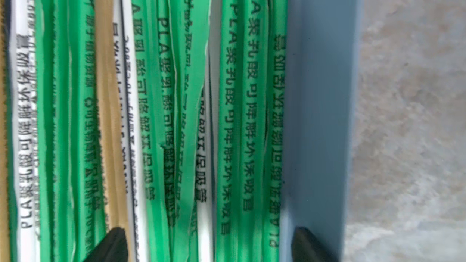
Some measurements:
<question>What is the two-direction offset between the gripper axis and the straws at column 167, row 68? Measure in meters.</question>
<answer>0.023 m to the left, 0.051 m up.</answer>
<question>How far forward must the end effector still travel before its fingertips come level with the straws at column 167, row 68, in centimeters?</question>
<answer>Roughly 3.8 cm.</answer>
